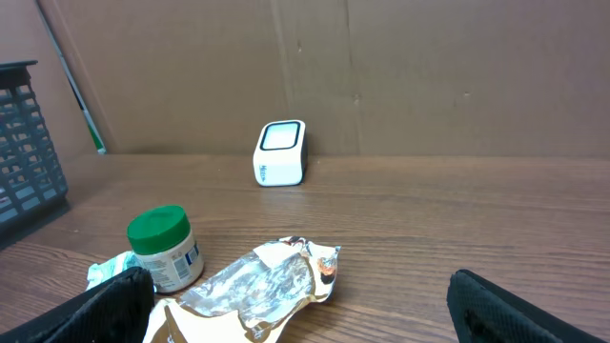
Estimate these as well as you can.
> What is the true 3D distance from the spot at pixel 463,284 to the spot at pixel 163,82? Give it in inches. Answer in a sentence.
The distance of the spot at pixel 463,284 from the spot at pixel 163,82 is about 32.9 in.
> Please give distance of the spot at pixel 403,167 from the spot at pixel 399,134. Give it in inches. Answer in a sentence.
The real-world distance between the spot at pixel 403,167 and the spot at pixel 399,134 is approximately 2.8 in.
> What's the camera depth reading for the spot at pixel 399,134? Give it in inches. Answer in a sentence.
Seen from the camera, the spot at pixel 399,134 lies at a depth of 23.6 in.
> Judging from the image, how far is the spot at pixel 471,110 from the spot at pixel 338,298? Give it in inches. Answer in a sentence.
Measured in 3D, the distance from the spot at pixel 471,110 to the spot at pixel 338,298 is 16.1 in.
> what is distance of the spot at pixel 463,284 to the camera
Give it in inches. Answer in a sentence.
From the viewpoint of this photo, the spot at pixel 463,284 is 3.4 in away.
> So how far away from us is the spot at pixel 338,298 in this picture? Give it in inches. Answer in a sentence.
From where the picture was taken, the spot at pixel 338,298 is about 12.6 in away.
